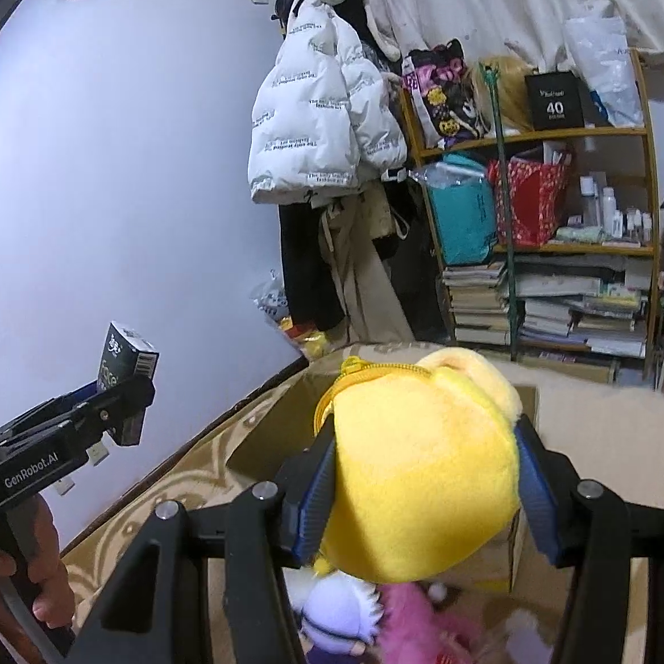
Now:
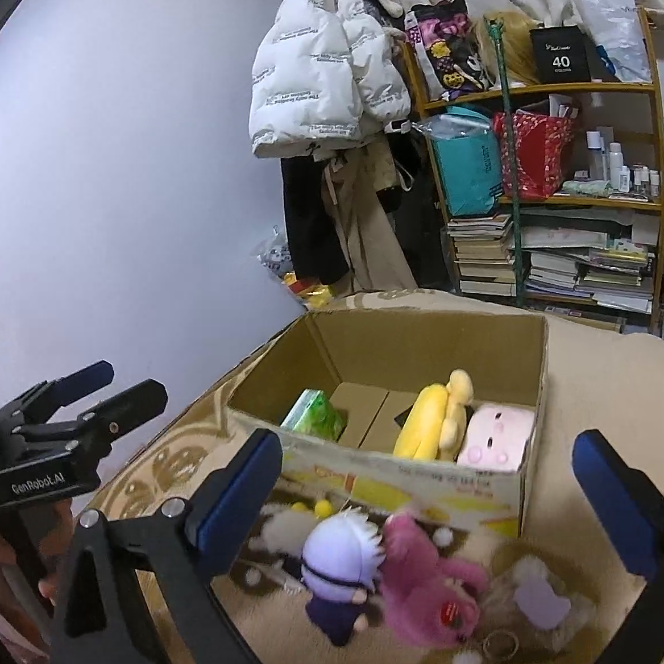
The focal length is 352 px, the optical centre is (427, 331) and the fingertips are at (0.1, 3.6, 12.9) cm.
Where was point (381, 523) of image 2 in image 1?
[378, 582]
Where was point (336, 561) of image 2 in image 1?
[336, 617]
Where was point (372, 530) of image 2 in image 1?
[369, 589]
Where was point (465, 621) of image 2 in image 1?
out of view
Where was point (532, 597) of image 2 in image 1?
[523, 646]
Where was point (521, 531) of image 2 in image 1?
[512, 587]
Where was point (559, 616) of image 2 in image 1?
[549, 663]
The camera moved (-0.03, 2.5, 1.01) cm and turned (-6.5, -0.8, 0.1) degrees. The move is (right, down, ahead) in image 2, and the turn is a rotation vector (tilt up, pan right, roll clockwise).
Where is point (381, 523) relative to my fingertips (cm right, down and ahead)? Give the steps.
Match in image 1: (378, 582)
Lens distortion: too large to triangulate
Depth by eye ≈ 26.7 cm
Right of the camera ≈ -4.0 cm
Down from the camera ≈ 16.4 cm
Offset = (right, down, depth) - fingertips = (-4.0, 16.4, 26.7) - (0.1, 3.6, 12.9) = (-4.1, 12.8, 13.8) cm
Would closing now pinch that exact spot? no
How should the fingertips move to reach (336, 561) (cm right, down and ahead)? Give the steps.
Match in image 1: (336, 617)
Lens distortion: too large to triangulate
Depth by eye ≈ 18.6 cm
Right of the camera ≈ -5.9 cm
Down from the camera ≈ 14.9 cm
Offset = (right, down, depth) - fingertips = (-5.9, 14.9, 18.6) - (0.1, 3.6, 12.9) = (-6.0, 11.3, 5.7) cm
Would closing now pinch that exact spot? no
